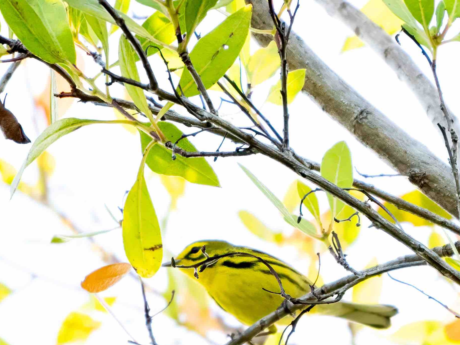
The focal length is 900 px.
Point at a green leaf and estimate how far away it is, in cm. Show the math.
Location: (53, 137)
Opposite edges: (10, 184), (122, 119)
Apparent size = sqrt((122 - 10)^2 + (184 - 119)^2) = 129 px
Real size: about 6.2 cm
Distance = focal length * real size / apparent size = 900 * 6.2 / 129 = 43.3 cm
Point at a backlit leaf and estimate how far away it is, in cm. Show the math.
Location: (141, 230)
Opposite edges: (141, 164), (146, 277)
Apparent size = sqrt((146 - 141)^2 + (277 - 164)^2) = 113 px
Real size: about 5.9 cm
Distance = focal length * real size / apparent size = 900 * 5.9 / 113 = 47.0 cm
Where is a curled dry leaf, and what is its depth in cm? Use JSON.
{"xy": [2, 115], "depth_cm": 46.0}
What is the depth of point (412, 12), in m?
0.457
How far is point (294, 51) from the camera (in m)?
0.553
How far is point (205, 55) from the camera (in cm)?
43.6
